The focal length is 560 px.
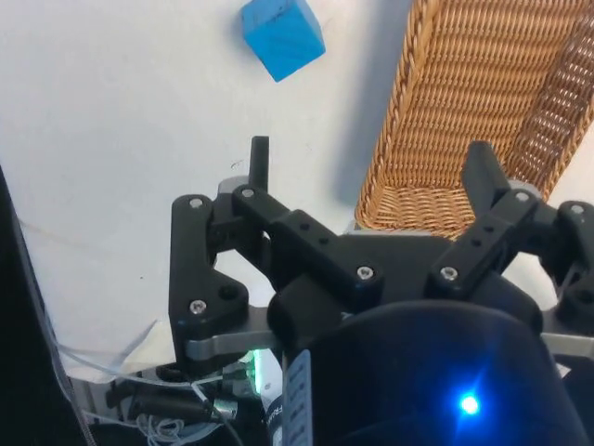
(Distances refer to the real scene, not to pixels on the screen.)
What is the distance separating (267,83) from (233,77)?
0.032 metres

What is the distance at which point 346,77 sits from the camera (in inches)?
20.79

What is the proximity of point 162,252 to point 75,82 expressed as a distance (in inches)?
9.15

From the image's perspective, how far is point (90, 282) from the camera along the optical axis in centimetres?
70.5

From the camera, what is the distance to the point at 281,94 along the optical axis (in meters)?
0.535

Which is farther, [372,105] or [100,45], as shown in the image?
[372,105]

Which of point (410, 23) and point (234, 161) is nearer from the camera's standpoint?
point (410, 23)

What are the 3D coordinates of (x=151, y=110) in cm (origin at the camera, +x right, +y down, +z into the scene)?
(-13.9, -11.6, 53.7)

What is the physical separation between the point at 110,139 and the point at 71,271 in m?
0.212

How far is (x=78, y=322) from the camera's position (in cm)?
76.2

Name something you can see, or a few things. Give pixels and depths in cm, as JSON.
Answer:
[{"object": "basket", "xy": [464, 111], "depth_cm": 55.2}, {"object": "blue cube", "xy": [283, 38], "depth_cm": 44.2}]

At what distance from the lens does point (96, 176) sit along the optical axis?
1.928 ft

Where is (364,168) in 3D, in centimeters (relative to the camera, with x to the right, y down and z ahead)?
(7.1, -6.9, 60.8)

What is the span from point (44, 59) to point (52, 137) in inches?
3.24

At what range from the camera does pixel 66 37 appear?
482 millimetres

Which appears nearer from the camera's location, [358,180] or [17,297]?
[358,180]

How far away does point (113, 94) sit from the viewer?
52.2 cm

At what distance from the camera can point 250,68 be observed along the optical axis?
0.514 meters
